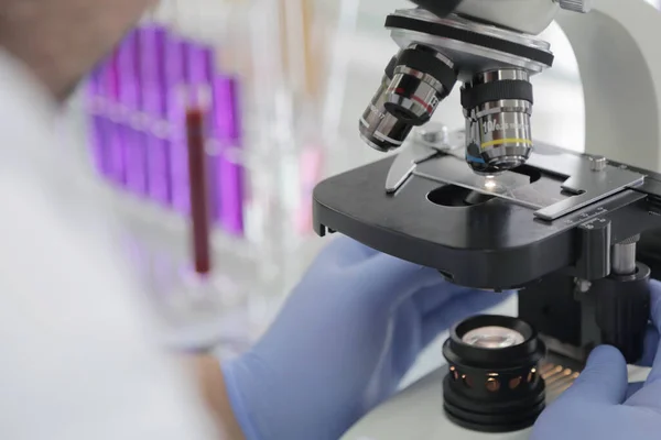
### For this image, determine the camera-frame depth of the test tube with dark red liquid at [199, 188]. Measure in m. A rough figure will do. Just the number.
0.85

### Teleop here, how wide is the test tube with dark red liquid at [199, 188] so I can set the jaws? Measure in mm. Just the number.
11

